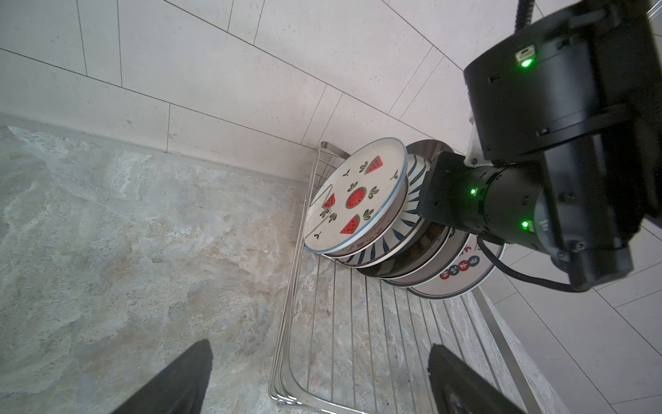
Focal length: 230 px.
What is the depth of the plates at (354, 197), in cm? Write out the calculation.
True size ≈ 19.9 cm
Endpoints: (306, 247), (404, 148)
Size in pixels = √((404 - 306)² + (247 - 148)²) = 139 px
Distance = focal length · true size / size in pixels = 230 · 19.9 / 139 = 32.9 cm
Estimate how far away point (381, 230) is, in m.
0.304
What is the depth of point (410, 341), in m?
0.387
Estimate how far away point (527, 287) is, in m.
0.605
